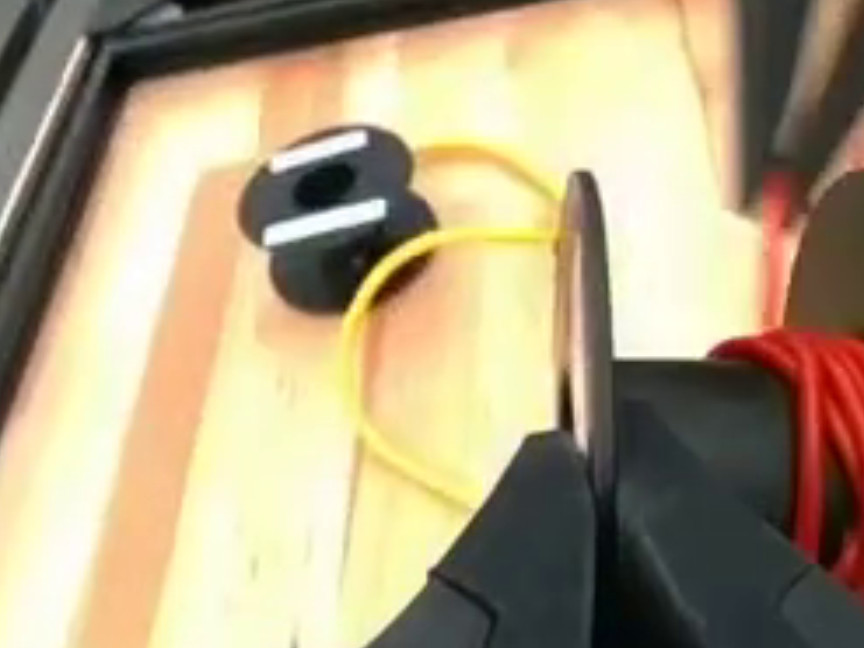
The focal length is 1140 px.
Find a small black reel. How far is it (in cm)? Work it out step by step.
Location: (330, 211)
Opposite edges: (267, 254), (410, 178)
Size in pixels = √((410 - 267)² + (254 - 178)²) = 162 px
Physical size ≈ 5.7 cm
Depth = focal length · physical size / size in pixels = 1140 · 5.7 / 162 = 40.1 cm
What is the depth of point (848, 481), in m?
0.114
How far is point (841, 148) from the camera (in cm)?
17.2
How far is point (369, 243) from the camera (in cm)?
40.0
